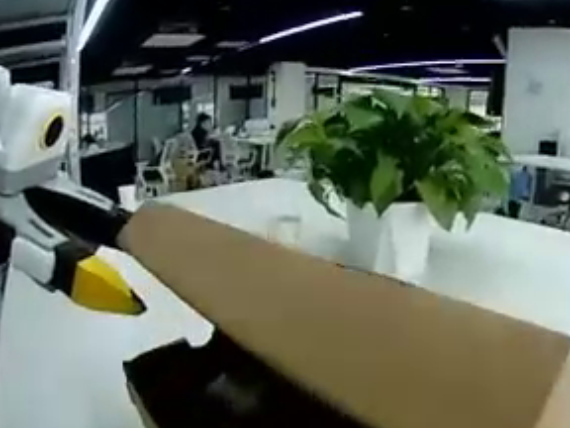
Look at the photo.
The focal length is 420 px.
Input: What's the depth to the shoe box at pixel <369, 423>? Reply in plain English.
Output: I'd estimate 9.2 cm.
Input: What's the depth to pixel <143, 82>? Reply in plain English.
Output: I'd estimate 648.6 cm.
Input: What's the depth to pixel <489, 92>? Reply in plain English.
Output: I'd estimate 524.5 cm.
